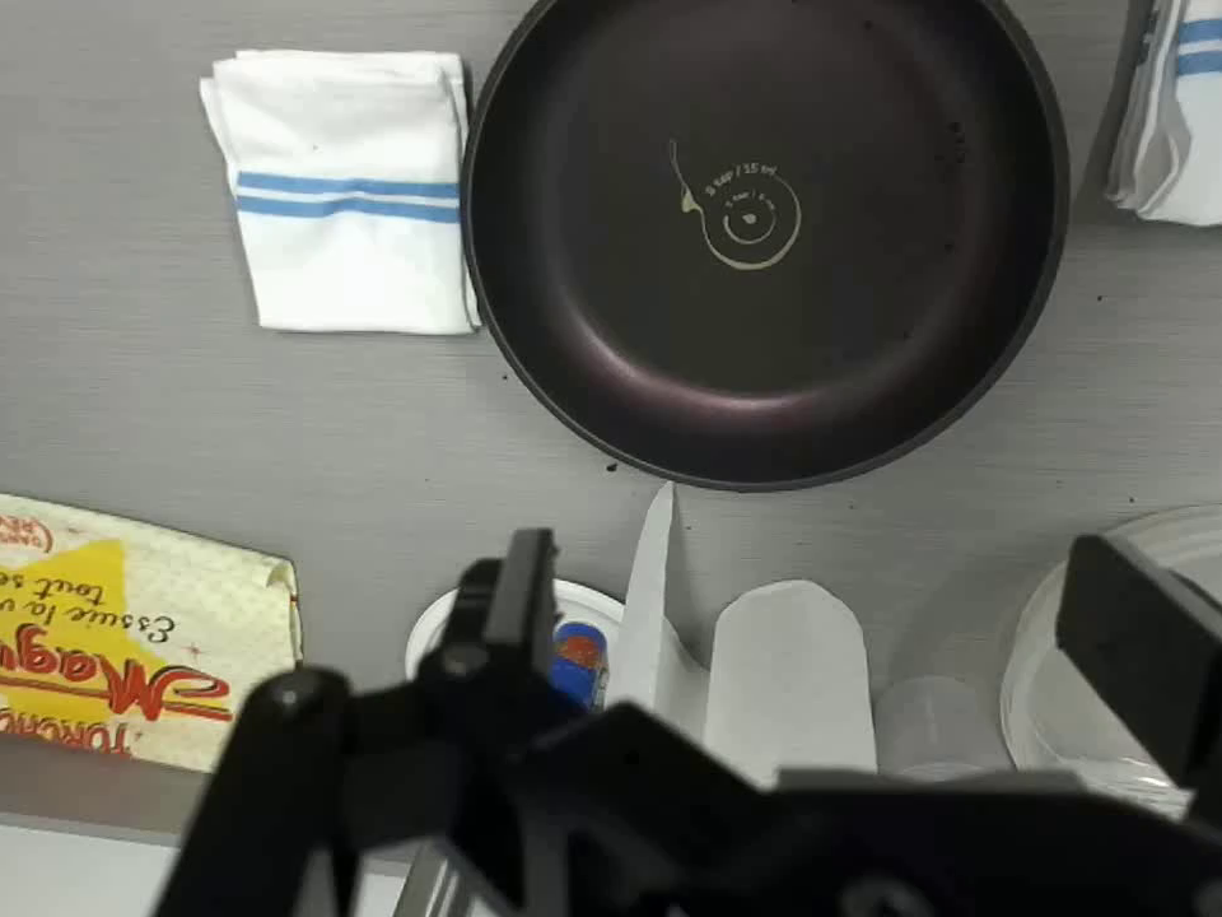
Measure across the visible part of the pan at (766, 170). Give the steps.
Real span ~ 30.8 cm
Opposite edges: (466, 245), (1060, 245)
Span in pixels = 1060 - 466 = 594 px
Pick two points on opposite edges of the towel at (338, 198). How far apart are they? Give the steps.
Real span ~ 16.2 cm
Opposite edges: (330, 54), (346, 329)
Span in pixels = sqrt((346 - 330)**2 + (329 - 54)**2) = 275 px
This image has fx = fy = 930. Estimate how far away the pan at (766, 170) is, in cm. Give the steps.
Distance = focal length * real span / span in pixels = 930 * 30.8 / 594 = 48.2 cm
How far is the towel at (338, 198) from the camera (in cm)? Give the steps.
Distance = focal length * real span / span in pixels = 930 * 16.2 / 275 = 54.8 cm
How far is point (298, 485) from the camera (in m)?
0.690
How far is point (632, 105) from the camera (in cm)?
50.9
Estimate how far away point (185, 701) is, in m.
0.814
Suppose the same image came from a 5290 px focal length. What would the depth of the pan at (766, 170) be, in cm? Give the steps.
Distance = focal length * real span / span in pixels = 5290 * 30.8 / 594 = 274.3 cm
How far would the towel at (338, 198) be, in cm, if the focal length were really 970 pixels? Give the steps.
Distance = focal length * real span / span in pixels = 970 * 16.2 / 275 = 57.1 cm
